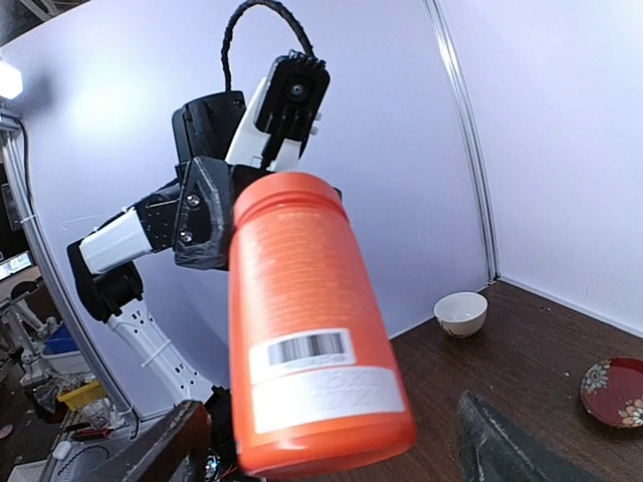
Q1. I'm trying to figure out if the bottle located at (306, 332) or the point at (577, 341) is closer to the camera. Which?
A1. The bottle located at (306, 332).

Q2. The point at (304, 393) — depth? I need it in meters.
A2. About 0.079 m.

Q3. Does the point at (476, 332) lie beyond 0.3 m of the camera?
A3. Yes.

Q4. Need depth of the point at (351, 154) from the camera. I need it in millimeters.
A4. About 718 mm.

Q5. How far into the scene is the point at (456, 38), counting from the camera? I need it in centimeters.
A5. About 71.5 cm.

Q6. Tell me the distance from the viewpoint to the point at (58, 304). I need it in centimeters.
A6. About 54.7 cm.

